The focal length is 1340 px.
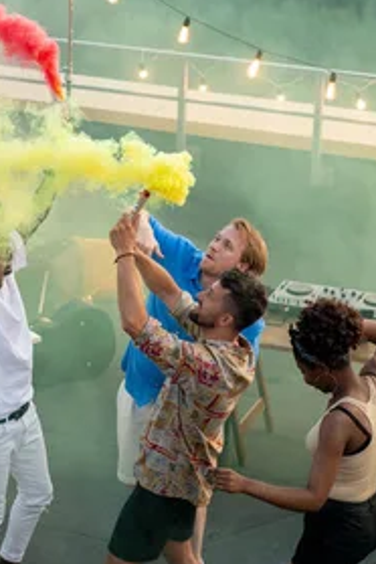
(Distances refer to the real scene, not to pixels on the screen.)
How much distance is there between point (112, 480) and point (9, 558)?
3.78 feet

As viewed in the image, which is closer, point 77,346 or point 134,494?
point 134,494

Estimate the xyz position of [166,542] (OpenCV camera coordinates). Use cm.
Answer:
(-7, 85, 438)

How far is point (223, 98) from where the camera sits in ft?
38.2

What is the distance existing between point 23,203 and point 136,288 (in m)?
0.80

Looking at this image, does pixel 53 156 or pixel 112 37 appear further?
pixel 112 37

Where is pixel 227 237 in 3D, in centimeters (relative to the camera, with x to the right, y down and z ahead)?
(13, -15, 456)

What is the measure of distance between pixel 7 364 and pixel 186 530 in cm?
84

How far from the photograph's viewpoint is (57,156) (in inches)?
178

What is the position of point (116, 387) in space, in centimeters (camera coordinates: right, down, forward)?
(-38, 56, 708)

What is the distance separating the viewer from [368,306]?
622 cm

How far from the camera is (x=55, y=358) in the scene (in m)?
6.96

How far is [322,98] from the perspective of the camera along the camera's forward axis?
9.94m

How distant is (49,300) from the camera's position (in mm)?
7650

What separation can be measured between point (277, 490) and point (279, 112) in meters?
7.85

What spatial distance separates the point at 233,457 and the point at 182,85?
192 inches

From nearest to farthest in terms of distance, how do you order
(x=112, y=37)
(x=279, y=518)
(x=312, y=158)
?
(x=279, y=518) → (x=312, y=158) → (x=112, y=37)

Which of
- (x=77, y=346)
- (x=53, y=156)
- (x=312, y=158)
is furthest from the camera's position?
(x=312, y=158)

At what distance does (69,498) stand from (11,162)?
1928mm

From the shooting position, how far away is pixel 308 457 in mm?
6346

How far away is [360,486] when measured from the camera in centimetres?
397

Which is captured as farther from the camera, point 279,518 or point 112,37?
point 112,37

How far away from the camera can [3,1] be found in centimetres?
2123
